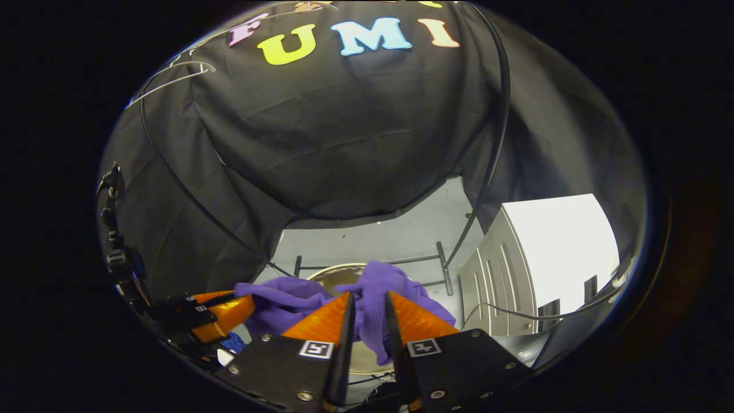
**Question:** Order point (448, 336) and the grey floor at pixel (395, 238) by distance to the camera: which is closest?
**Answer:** That's point (448, 336).

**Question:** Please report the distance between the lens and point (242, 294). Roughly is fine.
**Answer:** Maybe 157 millimetres.

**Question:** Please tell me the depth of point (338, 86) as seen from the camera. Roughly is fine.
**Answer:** I'd say 672 millimetres.

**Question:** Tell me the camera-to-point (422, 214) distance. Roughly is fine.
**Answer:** It's about 1090 millimetres away.

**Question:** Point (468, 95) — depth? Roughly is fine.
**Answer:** It's roughly 719 millimetres from the lens.

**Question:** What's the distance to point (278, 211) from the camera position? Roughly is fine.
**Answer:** Its depth is about 1113 millimetres.

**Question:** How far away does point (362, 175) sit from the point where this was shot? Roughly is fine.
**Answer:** Looks like 995 millimetres.

